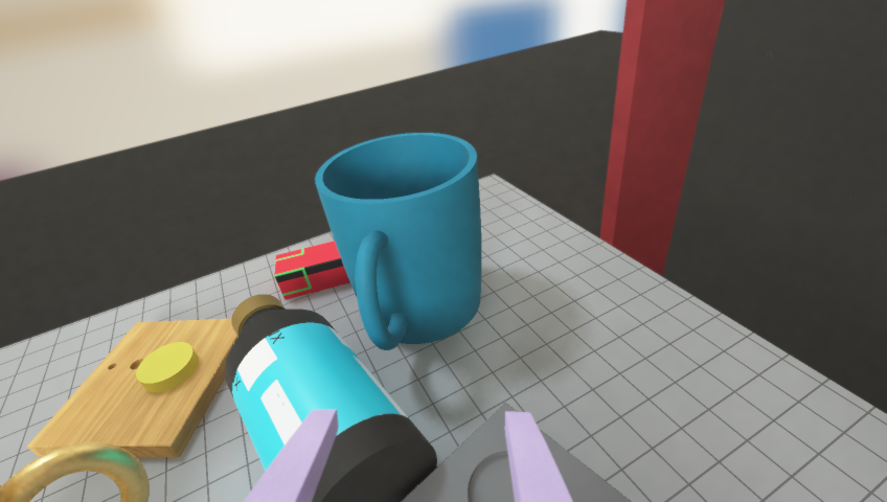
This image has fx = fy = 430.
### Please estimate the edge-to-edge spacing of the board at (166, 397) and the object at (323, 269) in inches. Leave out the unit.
1

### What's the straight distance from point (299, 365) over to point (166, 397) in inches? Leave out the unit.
4

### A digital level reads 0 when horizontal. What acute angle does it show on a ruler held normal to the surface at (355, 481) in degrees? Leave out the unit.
0

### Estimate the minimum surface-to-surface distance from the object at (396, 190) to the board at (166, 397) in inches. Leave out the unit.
3

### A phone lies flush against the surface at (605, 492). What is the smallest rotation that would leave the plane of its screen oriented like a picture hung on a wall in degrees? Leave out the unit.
90

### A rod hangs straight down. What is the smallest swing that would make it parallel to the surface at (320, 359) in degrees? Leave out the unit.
69

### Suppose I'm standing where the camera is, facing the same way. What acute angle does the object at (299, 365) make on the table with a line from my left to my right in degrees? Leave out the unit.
52

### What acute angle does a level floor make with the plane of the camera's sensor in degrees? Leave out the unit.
55

